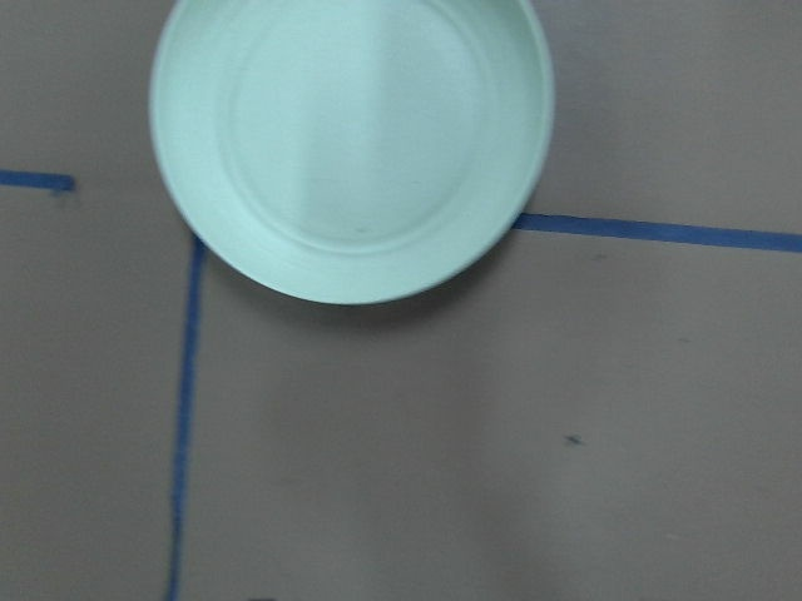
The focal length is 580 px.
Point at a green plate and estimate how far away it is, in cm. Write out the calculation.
Pixel: (351, 138)
Edges: (154, 152), (546, 152)
Size in pixels = 546 - 154 = 392 px
Real size ≈ 22.5 cm
Distance = focal length × real size / size in pixels = 580 × 22.5 / 392 = 33.3 cm
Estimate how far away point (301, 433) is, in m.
0.36
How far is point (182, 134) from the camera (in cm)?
34.8
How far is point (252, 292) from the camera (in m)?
0.36
